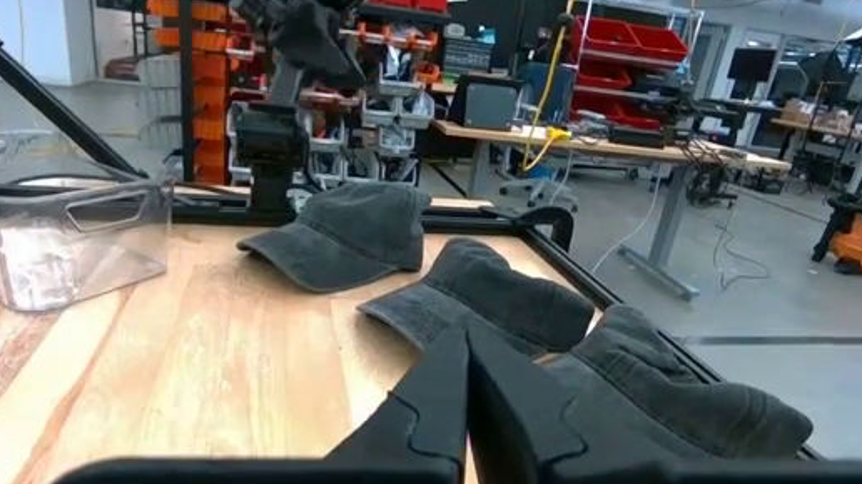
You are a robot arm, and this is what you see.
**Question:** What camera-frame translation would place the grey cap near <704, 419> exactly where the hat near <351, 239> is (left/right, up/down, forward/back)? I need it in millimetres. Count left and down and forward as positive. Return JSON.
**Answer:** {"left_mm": 269, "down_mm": -133, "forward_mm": 254}

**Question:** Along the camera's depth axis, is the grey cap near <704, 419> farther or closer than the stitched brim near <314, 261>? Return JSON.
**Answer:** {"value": "closer"}

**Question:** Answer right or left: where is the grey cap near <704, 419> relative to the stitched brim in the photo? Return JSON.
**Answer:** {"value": "right"}

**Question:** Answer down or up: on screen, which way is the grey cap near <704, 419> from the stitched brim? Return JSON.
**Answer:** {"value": "down"}

